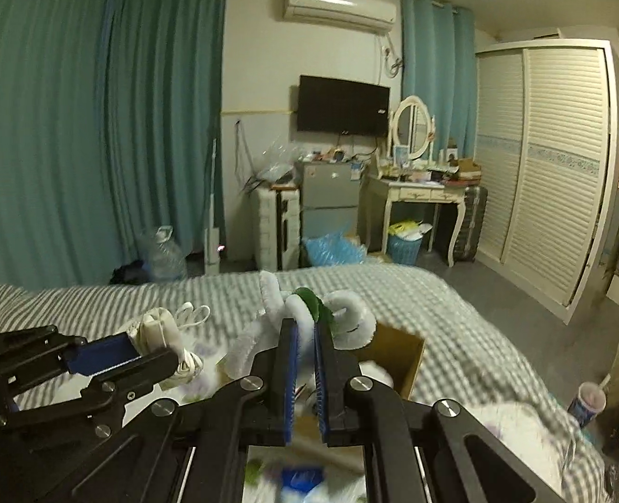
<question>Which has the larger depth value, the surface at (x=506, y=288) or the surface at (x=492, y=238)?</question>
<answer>the surface at (x=492, y=238)</answer>
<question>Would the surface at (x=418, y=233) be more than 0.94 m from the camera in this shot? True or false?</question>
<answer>true</answer>
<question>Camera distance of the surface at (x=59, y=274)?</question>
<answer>approx. 1.09 m</answer>
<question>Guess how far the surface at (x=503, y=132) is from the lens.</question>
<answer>approx. 1.89 m</answer>
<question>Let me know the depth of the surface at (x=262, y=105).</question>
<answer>approx. 1.84 m</answer>
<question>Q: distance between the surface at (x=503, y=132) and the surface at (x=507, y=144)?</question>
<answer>approx. 0.12 m</answer>
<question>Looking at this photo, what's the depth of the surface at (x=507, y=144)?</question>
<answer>approx. 1.88 m</answer>
